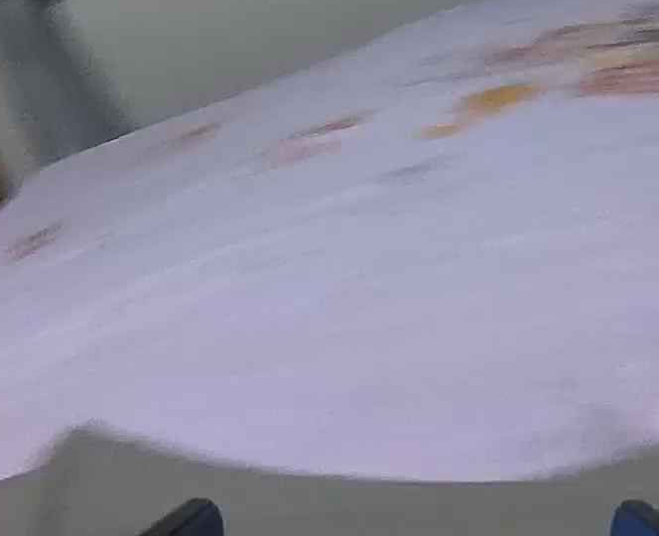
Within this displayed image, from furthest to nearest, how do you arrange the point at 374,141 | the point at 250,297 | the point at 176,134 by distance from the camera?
1. the point at 176,134
2. the point at 374,141
3. the point at 250,297

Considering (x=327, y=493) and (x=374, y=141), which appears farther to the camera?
(x=374, y=141)

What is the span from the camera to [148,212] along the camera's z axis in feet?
2.752

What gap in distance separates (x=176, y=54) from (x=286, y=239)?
4.693ft

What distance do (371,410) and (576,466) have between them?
107 millimetres

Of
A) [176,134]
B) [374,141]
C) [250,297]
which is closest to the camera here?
[250,297]

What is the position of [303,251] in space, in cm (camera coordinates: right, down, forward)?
(-1.9, -1.2, 52.2)

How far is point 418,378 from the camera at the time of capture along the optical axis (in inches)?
13.00

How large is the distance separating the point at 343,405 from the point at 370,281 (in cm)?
11.5

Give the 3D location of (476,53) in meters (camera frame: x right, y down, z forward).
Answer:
(0.165, -0.254, 0.823)

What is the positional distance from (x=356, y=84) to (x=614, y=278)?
0.662 m

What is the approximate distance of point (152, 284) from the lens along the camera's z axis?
2.002 ft

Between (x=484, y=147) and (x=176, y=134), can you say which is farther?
(x=176, y=134)

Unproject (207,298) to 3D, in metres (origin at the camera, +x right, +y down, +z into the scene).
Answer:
(-0.088, 0.021, 0.527)

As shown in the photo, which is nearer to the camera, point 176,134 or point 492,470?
point 492,470

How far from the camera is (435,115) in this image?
2.187 ft

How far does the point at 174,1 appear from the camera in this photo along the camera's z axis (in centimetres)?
177.7

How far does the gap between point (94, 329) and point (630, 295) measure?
0.430 metres

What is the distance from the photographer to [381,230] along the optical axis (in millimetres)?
491

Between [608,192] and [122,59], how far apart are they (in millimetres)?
1709

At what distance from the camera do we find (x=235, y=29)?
5.832ft

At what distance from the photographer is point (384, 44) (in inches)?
44.40

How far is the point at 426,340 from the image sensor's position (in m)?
0.355
